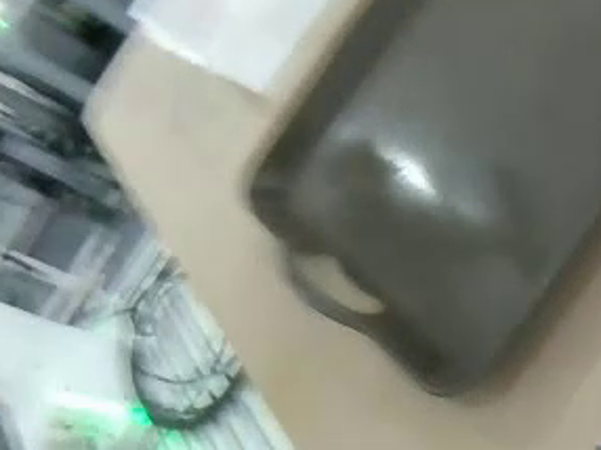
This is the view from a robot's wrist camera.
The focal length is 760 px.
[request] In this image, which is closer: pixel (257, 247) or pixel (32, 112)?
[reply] pixel (257, 247)
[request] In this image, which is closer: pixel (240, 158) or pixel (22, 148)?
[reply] pixel (240, 158)
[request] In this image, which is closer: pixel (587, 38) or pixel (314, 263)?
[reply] pixel (587, 38)
